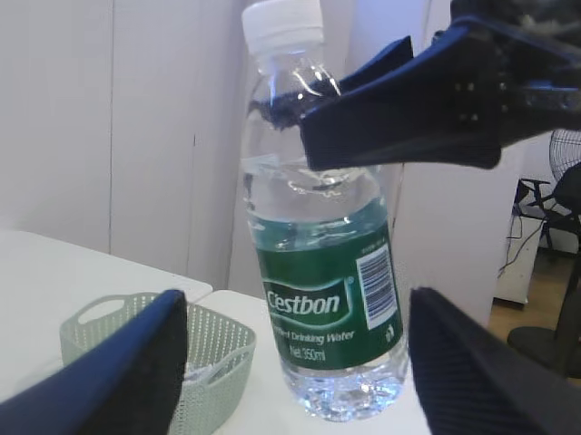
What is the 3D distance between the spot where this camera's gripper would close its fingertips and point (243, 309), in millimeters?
702

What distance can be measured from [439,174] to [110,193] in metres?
1.167

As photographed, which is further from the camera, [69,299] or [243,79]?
[243,79]

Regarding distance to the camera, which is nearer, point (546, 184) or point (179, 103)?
point (179, 103)

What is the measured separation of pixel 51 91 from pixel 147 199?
1.567 feet

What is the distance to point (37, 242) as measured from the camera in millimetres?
1031

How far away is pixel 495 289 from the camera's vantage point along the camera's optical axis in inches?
67.97

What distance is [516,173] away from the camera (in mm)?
1626

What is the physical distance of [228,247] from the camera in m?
2.032

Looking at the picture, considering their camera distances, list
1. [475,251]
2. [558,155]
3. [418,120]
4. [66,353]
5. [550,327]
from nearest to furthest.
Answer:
[418,120]
[66,353]
[475,251]
[550,327]
[558,155]

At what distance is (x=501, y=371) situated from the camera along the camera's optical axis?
0.258ft

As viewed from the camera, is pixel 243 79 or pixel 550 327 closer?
pixel 243 79

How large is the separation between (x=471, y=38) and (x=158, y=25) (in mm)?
1426

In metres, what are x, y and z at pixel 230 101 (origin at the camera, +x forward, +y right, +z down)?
(1.805, -0.247, -0.410)

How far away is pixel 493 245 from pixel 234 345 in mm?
1417

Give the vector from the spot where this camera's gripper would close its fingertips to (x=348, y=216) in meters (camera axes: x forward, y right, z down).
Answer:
(0.042, 0.018, -0.027)

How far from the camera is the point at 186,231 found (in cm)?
172.3

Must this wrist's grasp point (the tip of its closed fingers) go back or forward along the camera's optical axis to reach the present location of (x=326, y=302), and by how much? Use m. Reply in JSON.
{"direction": "forward", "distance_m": 0.041}

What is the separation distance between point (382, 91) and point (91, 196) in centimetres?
128.2

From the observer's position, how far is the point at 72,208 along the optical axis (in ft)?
4.058

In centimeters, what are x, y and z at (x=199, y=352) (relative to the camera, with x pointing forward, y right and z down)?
(59.1, -12.1, 19.9)

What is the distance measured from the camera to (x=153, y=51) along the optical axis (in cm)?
139.4

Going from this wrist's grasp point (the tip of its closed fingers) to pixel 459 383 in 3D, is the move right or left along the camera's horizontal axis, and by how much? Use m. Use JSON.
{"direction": "right", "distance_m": 0.031}

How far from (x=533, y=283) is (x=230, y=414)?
3.130 m

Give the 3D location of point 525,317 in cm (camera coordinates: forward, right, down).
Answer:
(256.3, 132.9, 65.6)

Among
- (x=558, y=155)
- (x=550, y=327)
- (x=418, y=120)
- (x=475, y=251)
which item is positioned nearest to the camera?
(x=418, y=120)

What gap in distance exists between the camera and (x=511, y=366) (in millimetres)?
81
